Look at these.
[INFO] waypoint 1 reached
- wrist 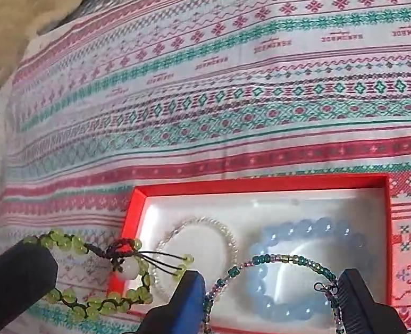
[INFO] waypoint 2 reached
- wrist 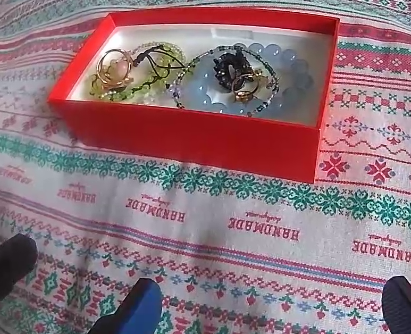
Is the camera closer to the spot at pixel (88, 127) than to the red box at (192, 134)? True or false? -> False.
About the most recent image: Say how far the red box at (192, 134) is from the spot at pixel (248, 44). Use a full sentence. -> The red box at (192, 134) and the spot at pixel (248, 44) are 7.7 cm apart.
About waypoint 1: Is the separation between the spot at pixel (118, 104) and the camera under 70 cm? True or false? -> True.
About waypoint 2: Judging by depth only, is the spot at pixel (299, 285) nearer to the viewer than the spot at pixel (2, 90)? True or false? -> True.
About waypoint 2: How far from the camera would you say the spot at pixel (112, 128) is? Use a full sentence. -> The spot at pixel (112, 128) is at a depth of 22.7 cm.
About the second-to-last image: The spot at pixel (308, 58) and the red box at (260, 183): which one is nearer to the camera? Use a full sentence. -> In the depth comparison of the spot at pixel (308, 58) and the red box at (260, 183), the closer one is the red box at (260, 183).
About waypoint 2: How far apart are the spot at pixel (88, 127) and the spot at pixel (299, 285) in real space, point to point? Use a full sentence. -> The estimated distance from the spot at pixel (299, 285) to the spot at pixel (88, 127) is 18.4 cm.
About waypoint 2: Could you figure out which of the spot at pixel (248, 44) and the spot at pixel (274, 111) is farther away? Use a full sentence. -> For the spot at pixel (248, 44) versus the spot at pixel (274, 111), the deeper object is the spot at pixel (248, 44).
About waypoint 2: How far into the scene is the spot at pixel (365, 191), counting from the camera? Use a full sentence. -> The distance from the camera to the spot at pixel (365, 191) comes out to 18.6 cm.
